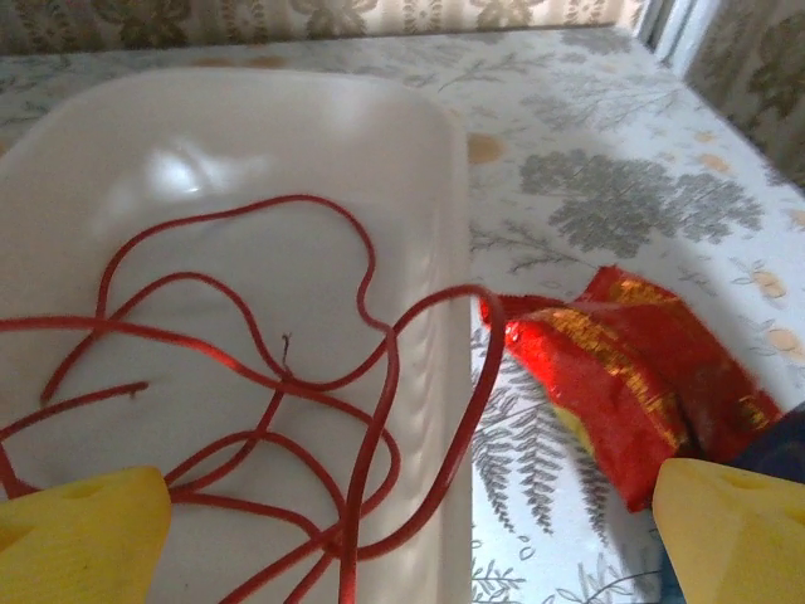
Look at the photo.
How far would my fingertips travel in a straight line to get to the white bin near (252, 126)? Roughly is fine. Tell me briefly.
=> About 0.19 m.
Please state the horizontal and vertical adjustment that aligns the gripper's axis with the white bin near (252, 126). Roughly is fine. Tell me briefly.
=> Go 0.07 m to the left and 0.05 m up.
